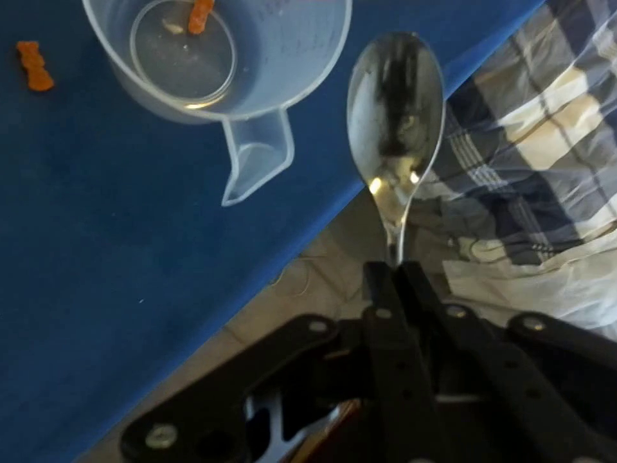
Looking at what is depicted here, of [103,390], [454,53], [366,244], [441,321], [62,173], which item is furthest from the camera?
[366,244]

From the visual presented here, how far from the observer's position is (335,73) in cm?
38.8

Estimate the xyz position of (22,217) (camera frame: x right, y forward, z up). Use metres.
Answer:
(-0.183, 0.304, 0.009)

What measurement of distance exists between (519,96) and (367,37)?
1.764 feet

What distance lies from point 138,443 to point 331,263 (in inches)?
58.77

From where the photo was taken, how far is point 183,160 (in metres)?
0.343

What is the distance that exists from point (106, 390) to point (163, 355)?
0.045 metres

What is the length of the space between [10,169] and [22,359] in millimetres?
125

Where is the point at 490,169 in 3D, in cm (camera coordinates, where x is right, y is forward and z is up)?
(35.0, 90.8, 12.0)

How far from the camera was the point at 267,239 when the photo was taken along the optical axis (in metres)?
0.380

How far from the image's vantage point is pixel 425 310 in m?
0.136

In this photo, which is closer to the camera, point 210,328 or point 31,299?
point 31,299

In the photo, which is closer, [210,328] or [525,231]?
[210,328]

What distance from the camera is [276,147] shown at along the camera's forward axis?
0.822ft

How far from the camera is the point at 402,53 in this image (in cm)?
16.4

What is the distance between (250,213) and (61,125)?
0.467 feet

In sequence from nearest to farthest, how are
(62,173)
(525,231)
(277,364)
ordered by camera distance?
(277,364) < (62,173) < (525,231)

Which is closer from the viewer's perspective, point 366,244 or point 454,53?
point 454,53

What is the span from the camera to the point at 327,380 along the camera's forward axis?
12.2 cm

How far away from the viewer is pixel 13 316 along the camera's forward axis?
309 millimetres

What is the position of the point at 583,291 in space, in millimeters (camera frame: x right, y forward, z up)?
(612, 1047, -134)

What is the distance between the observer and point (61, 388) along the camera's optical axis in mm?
327

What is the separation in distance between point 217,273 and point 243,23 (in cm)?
18.9
